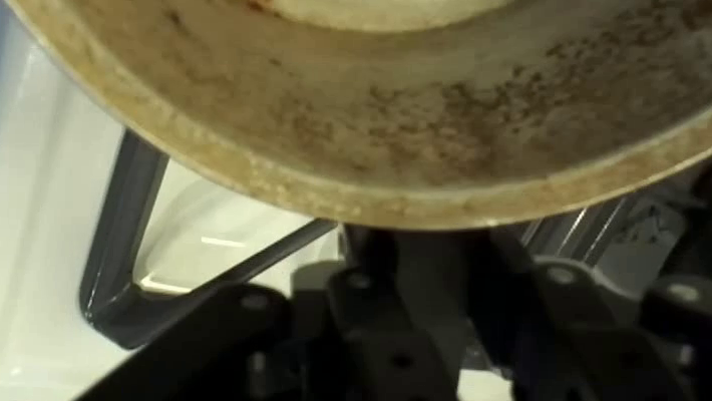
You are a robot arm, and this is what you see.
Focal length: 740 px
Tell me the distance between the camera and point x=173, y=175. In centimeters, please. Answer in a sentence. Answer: The distance from the camera to point x=173, y=175 comes out to 30.1 cm.
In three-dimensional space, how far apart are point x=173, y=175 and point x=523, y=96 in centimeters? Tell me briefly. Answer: distance from point x=173, y=175 to point x=523, y=96 is roughly 19.4 cm
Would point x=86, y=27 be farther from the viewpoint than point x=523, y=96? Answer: No.
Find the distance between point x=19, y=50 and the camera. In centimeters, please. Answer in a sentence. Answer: The estimated depth of point x=19, y=50 from the camera is 23.8 cm.
